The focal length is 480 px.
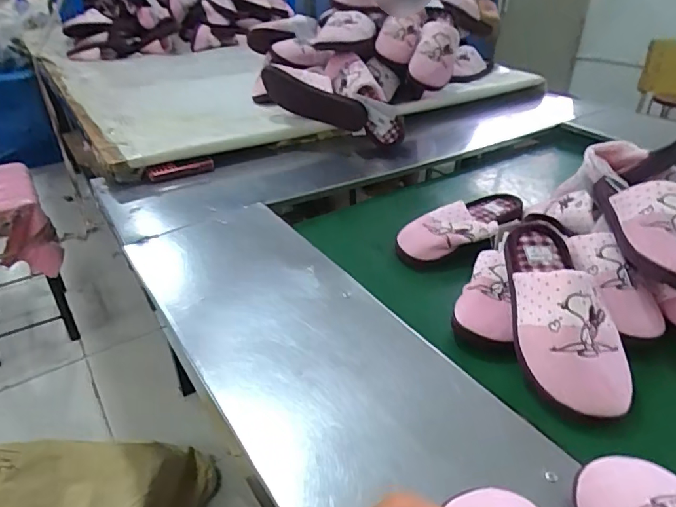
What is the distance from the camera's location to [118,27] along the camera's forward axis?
1702mm

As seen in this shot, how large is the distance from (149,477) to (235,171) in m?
0.627

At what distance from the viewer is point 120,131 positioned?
3.460ft

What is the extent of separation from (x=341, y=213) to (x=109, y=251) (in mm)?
1437

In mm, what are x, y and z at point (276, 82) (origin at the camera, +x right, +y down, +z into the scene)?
(-139, -388, 1095)

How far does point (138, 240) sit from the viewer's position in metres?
0.746

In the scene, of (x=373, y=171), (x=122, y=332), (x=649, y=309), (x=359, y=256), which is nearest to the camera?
(x=649, y=309)

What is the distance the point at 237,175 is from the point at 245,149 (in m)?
0.062

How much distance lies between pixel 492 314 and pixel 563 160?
690 millimetres

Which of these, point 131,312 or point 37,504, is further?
point 131,312

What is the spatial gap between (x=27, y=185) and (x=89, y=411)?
685 millimetres

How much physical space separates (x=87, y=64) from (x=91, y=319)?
2.801 feet

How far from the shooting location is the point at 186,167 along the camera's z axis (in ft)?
3.086

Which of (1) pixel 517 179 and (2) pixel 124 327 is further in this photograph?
(2) pixel 124 327

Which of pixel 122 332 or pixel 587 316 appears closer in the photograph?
pixel 587 316

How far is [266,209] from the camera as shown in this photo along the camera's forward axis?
32.13 inches

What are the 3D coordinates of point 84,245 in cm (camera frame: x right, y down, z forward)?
(-107.9, -3.5, 204.7)

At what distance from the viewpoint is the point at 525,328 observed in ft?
1.716

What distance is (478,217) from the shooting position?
0.822 m

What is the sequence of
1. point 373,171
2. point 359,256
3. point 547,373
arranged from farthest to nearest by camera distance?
point 373,171 → point 359,256 → point 547,373

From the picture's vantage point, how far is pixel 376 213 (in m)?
0.886

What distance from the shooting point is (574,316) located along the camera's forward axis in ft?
1.627

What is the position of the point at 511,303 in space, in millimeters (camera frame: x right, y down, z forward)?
(206, 59, 573)
